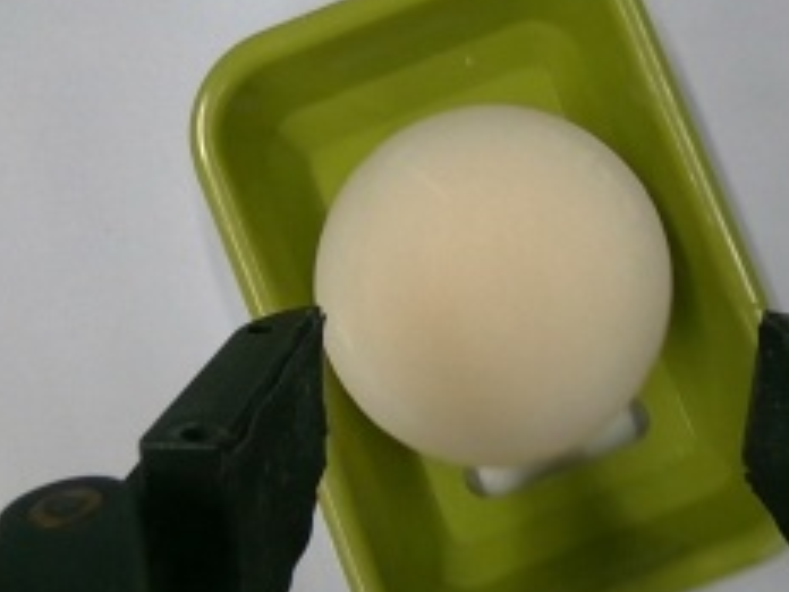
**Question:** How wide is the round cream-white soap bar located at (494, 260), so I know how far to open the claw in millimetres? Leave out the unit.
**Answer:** 63

